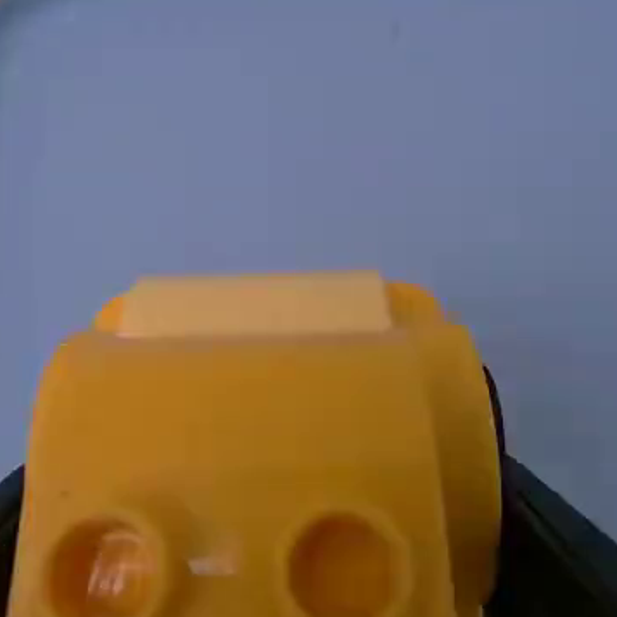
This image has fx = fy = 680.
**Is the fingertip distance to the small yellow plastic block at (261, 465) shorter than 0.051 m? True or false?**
true

